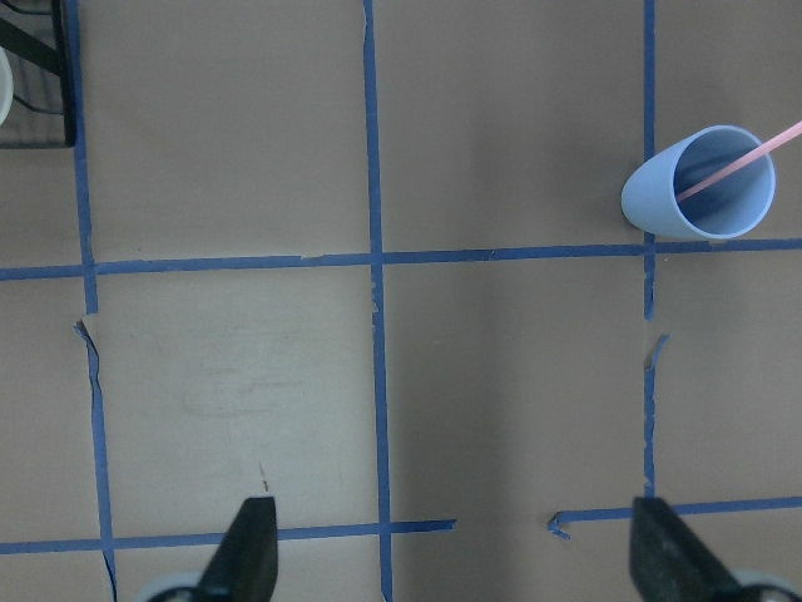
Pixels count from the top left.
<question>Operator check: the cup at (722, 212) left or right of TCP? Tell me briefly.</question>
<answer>Going by the photo, right.</answer>
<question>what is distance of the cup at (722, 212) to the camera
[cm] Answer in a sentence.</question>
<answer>I'd say 45.4 centimetres.</answer>
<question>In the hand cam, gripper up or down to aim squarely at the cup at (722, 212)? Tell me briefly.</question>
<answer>Needs to go up.</answer>
